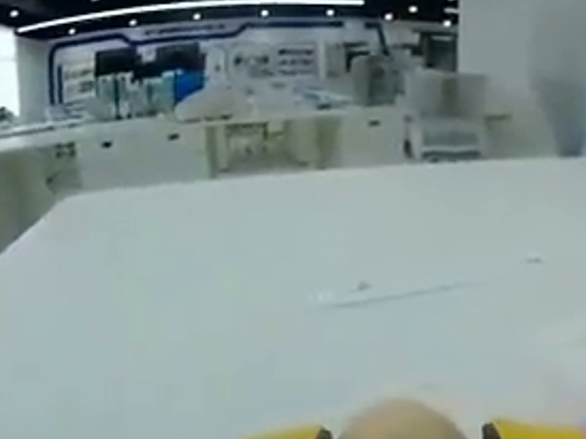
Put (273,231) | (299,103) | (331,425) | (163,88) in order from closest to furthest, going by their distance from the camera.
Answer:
(331,425) → (273,231) → (299,103) → (163,88)

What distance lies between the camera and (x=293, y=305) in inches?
16.05

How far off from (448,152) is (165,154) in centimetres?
173.5

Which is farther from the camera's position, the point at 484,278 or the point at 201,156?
the point at 201,156

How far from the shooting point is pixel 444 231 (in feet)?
1.86

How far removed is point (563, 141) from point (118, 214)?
69.63 inches

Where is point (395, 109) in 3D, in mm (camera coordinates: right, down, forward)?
(645, -713, 2802)

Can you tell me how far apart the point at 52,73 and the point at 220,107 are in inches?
177.27

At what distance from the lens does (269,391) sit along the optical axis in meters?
0.29

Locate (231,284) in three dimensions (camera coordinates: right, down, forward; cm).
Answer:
(-6.5, 6.6, 46.3)

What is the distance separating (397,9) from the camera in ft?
16.67

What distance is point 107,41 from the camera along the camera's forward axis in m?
5.57

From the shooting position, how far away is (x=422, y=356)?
12.18 inches

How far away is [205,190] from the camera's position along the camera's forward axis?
88.3 centimetres

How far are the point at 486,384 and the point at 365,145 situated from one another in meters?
2.51

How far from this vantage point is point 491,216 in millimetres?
617

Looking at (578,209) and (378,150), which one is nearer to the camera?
(578,209)
